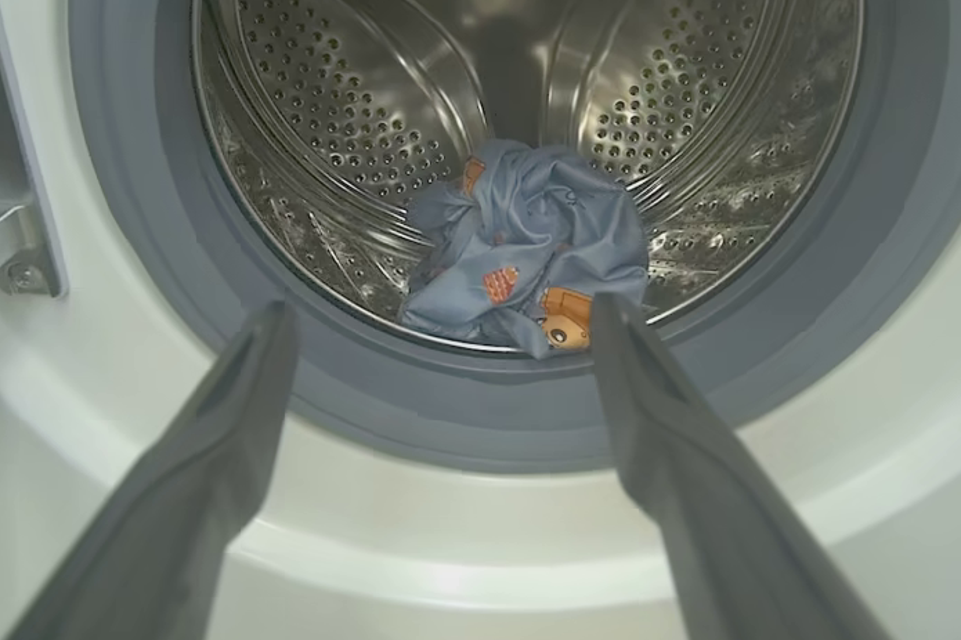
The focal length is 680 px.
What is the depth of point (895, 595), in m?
0.35
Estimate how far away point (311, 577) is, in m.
0.34
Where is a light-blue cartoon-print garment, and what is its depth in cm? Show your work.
Location: (533, 228)
Edges: (427, 237), (645, 264)
Apparent size = √((645 − 427)² + (264 − 237)²) = 220 px
Physical size ≈ 13.1 cm
Depth = focal length × physical size ÷ apparent size = 680 × 13.1 ÷ 220 = 40.5 cm
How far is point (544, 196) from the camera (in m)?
0.39
